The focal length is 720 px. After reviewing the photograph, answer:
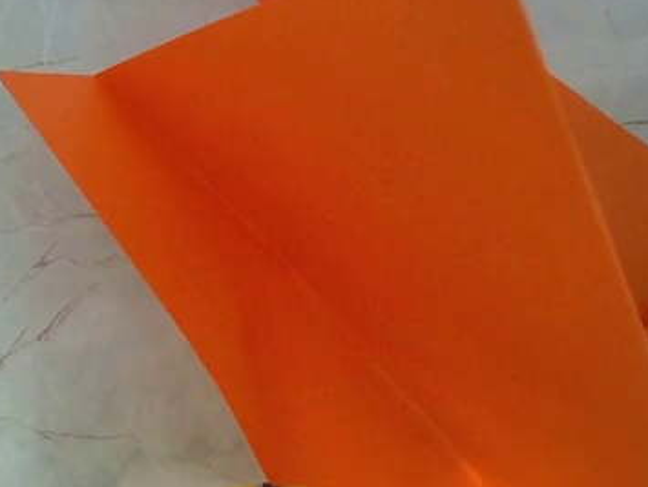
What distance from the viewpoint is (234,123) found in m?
0.11

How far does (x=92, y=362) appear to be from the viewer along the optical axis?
0.388ft

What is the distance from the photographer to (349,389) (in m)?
0.13

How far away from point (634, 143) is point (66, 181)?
0.10 meters

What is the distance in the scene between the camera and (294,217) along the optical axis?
117mm

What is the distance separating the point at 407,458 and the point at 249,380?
0.03 m

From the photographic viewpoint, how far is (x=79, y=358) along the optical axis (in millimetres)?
118

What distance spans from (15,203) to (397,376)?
0.07 meters

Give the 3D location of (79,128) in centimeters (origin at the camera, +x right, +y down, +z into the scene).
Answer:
(-4.1, -1.9, 11.7)

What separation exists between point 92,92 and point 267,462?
69mm

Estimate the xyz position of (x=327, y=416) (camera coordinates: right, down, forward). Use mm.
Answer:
(1, 30, 125)

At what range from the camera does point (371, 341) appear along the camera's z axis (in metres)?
0.13

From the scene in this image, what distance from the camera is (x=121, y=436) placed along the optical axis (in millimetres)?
120

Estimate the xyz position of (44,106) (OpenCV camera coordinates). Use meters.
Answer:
(-0.046, -0.023, 0.115)

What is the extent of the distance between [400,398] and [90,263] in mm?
59

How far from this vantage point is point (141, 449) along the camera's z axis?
0.395 feet

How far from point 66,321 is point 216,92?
0.150 feet

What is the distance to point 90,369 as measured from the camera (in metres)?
0.12
